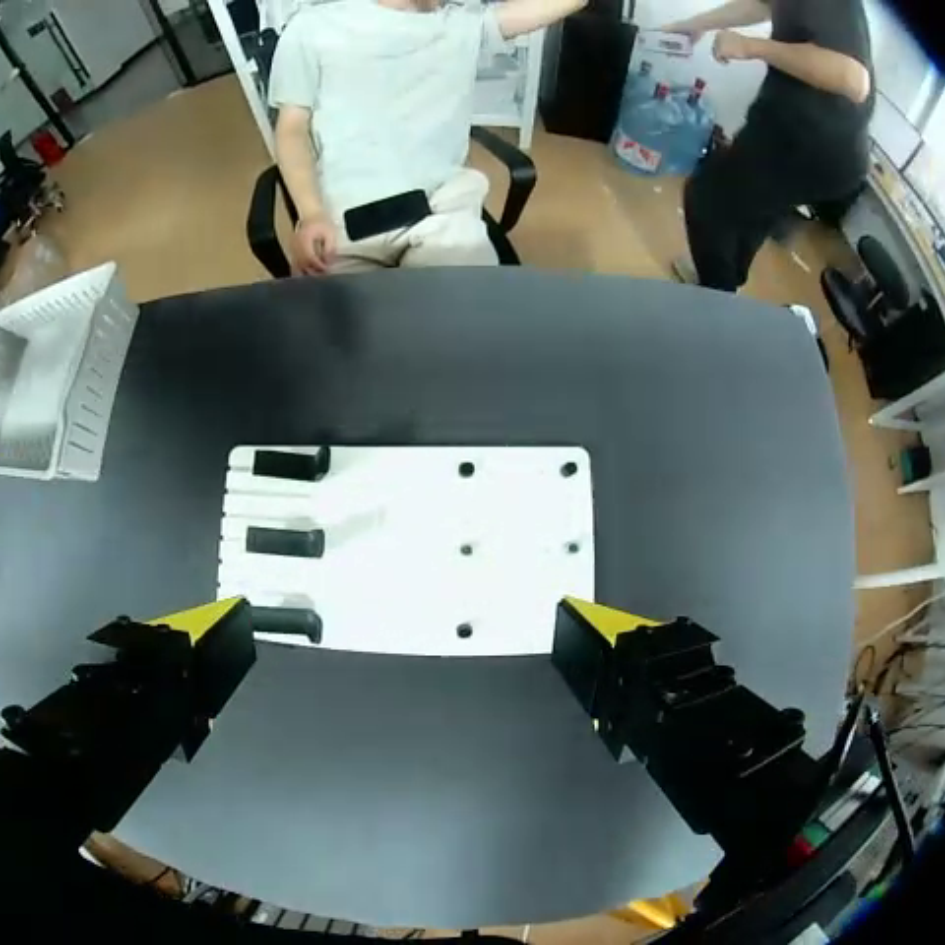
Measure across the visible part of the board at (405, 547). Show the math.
Real size ≈ 15.9 cm
Endpoints: (404, 653), (407, 447)
Apparent size = √((407 - 404)² + (653 - 447)²) = 206 px
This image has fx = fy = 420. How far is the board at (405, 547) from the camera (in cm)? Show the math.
Depth = focal length × real size / apparent size = 420 × 15.9 / 206 = 32.4 cm
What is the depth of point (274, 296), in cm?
38.6
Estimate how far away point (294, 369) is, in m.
0.361
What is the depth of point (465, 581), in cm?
29.7
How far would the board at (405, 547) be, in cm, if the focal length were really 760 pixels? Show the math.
Depth = focal length × real size / apparent size = 760 × 15.9 / 206 = 58.7 cm
